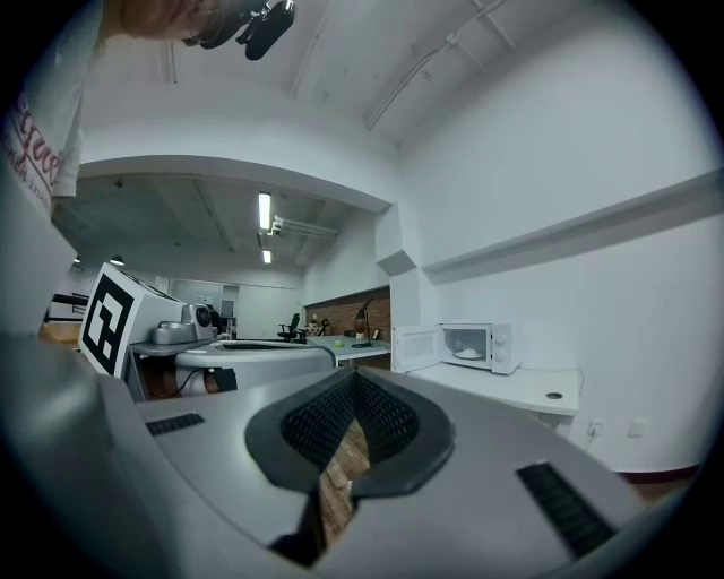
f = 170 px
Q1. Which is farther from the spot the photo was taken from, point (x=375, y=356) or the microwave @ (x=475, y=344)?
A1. Point (x=375, y=356).

